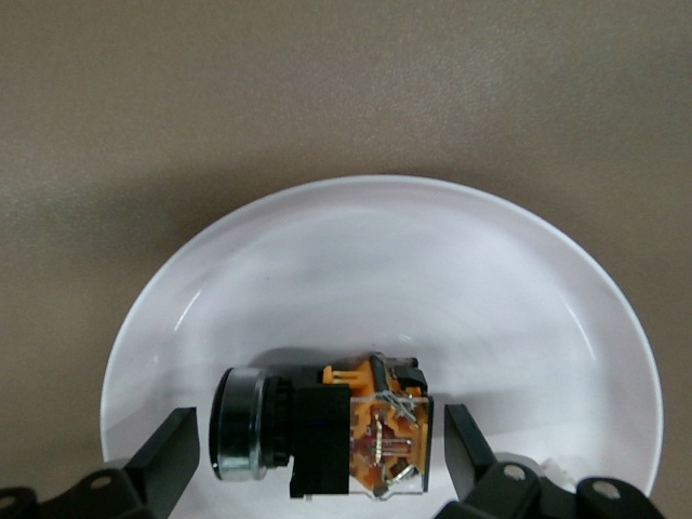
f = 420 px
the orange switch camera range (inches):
5.0
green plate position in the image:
no green plate visible
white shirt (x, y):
not visible
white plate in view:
yes
